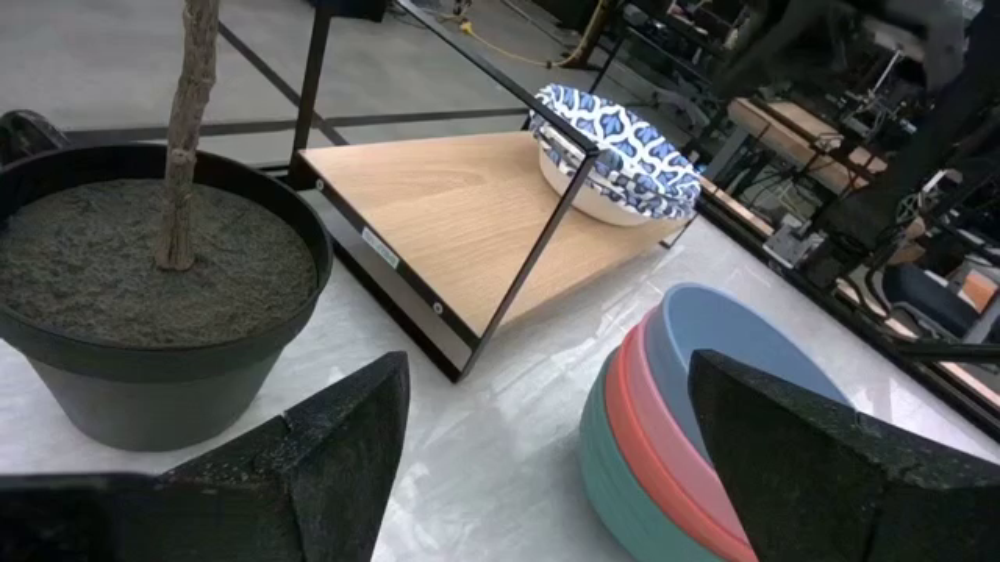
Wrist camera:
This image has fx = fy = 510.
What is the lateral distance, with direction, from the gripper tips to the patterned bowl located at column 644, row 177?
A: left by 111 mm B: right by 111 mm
B
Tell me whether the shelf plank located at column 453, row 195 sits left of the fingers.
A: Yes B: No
A
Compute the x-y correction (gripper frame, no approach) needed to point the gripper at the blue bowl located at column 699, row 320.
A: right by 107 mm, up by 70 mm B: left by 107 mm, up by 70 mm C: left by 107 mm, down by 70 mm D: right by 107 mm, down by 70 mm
D
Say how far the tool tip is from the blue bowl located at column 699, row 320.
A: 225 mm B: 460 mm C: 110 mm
A
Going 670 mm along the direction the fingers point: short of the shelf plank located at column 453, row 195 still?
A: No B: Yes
A
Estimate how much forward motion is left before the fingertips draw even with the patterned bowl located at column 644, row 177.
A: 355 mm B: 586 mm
A
